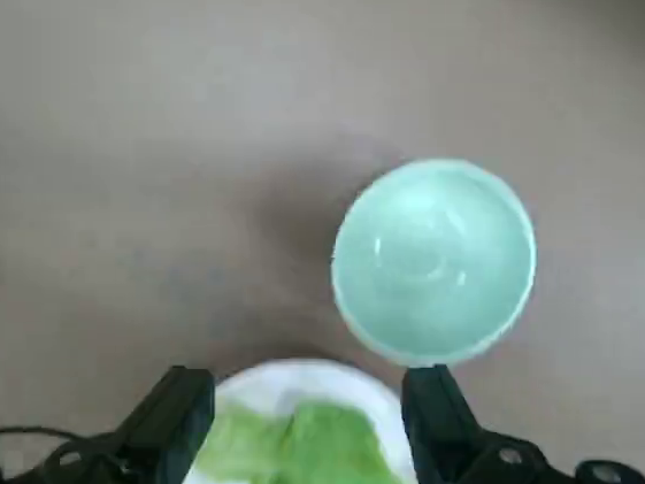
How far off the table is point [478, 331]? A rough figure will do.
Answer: 4 cm
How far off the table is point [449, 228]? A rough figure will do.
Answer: 2 cm
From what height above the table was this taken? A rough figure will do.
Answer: 30 cm
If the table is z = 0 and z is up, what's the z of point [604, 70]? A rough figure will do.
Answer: 0 cm
